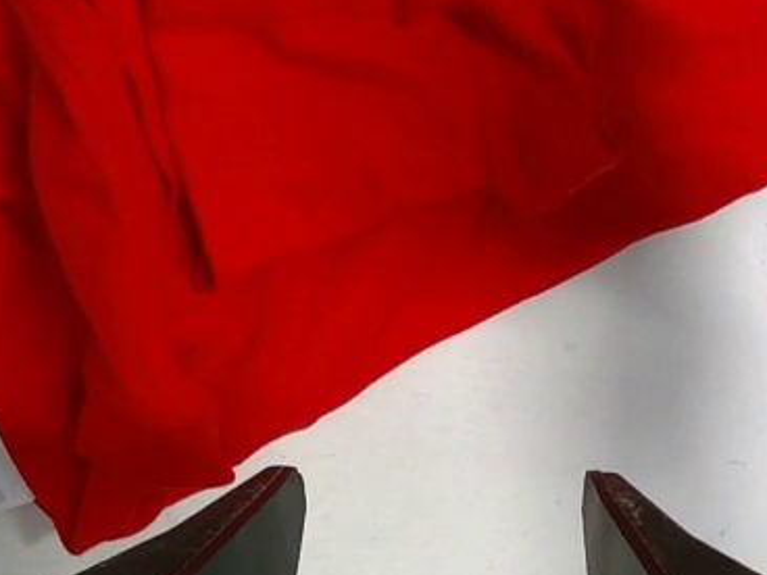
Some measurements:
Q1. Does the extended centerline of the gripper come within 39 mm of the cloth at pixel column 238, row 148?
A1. nope

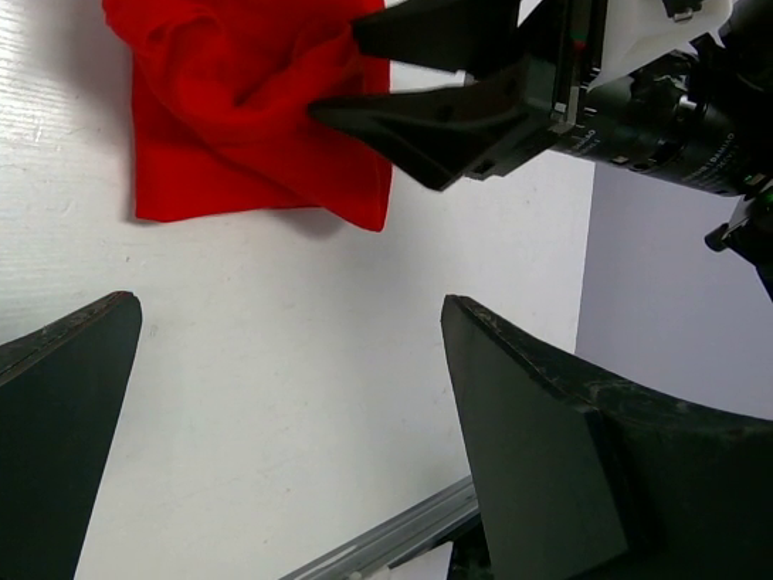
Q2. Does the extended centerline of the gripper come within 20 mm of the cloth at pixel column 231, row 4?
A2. nope

